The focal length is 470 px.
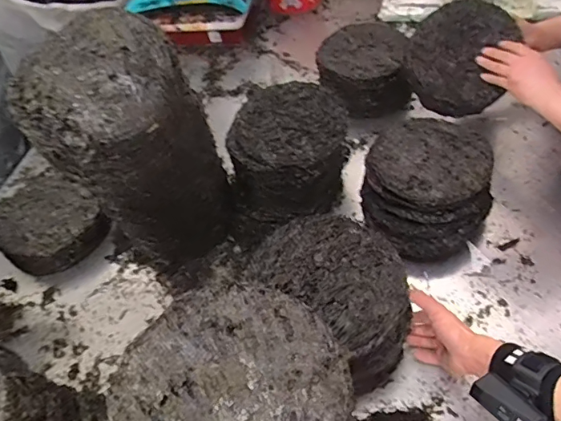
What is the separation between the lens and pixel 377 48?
1.00m

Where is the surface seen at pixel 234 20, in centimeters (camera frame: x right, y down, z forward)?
(-12.0, -49.7, 122.9)

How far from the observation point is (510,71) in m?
0.81

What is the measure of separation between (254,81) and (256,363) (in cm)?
90.0

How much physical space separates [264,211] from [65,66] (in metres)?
0.41

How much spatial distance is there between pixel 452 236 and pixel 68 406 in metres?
0.58

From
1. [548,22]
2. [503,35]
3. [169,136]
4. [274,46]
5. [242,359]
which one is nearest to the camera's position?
[242,359]

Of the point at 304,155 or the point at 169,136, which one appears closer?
the point at 169,136

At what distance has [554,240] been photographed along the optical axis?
0.79 metres

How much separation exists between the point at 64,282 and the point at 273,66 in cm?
69.3

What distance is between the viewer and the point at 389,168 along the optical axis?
802 millimetres

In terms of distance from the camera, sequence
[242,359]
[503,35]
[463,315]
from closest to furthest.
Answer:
[242,359] → [463,315] → [503,35]

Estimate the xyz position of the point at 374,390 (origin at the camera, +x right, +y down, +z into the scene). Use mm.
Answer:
(137, 261, 694)

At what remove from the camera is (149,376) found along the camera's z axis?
16.80 inches

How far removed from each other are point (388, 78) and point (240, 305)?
662 mm

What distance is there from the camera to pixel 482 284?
757mm

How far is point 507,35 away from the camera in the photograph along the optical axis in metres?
0.83

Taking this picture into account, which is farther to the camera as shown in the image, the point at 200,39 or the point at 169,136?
the point at 200,39

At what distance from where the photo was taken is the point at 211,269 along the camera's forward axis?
2.827 ft

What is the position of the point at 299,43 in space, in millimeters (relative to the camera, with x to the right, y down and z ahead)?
(50, -443, 1242)

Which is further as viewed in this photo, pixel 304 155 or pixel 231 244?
pixel 231 244

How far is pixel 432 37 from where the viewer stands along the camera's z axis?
85.4cm

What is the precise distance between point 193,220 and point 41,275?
336 millimetres
